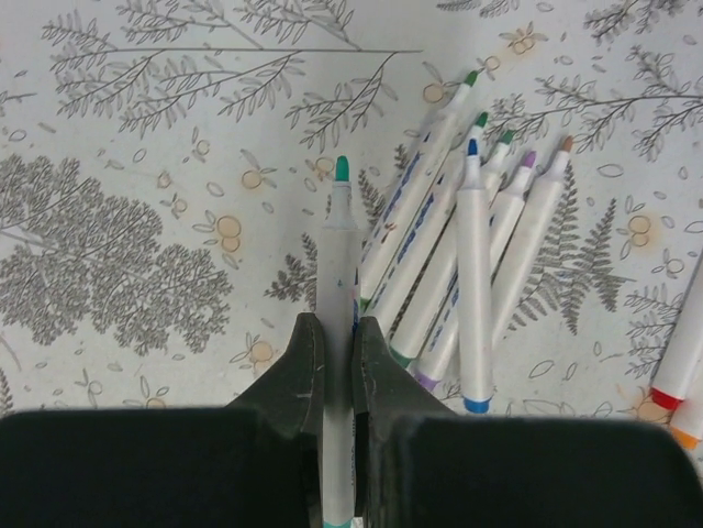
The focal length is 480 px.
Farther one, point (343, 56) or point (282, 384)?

point (343, 56)

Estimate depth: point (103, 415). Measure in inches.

approx. 1.3 inches

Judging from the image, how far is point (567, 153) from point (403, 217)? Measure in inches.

approx. 2.9 inches

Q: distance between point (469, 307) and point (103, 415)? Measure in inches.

approx. 6.8 inches

